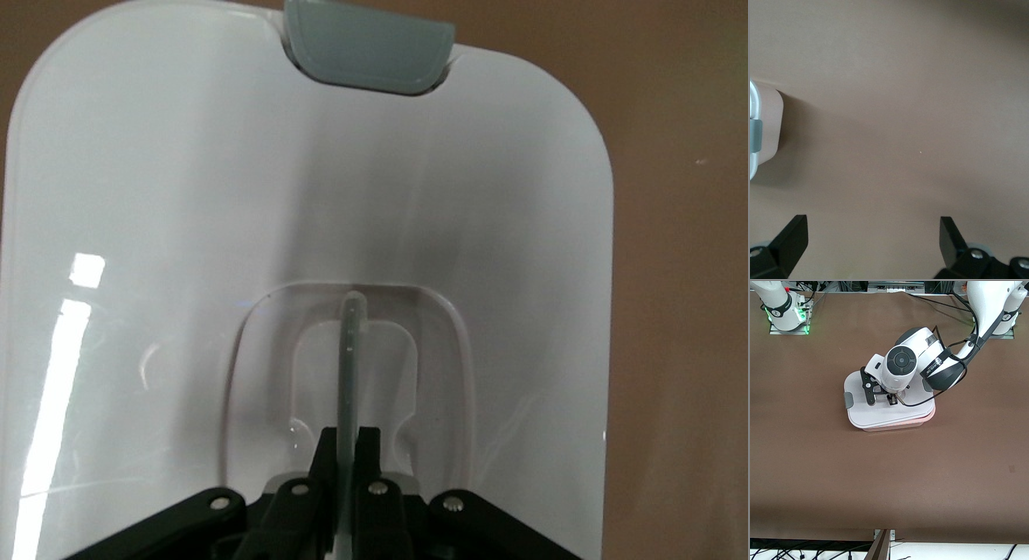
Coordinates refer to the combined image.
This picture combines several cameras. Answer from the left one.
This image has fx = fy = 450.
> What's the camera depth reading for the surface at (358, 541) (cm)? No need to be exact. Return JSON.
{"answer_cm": 9}
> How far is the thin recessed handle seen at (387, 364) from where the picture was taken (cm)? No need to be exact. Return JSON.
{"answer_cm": 20}
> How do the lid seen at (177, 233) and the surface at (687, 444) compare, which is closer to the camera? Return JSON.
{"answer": "lid seen at (177, 233)"}
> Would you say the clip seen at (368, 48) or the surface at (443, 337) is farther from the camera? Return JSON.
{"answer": "surface at (443, 337)"}
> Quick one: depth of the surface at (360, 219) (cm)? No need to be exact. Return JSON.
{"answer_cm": 19}
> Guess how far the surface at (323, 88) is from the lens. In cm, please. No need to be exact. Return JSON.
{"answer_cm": 18}
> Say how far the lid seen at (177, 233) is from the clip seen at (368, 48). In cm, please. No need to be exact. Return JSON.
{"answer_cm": 10}
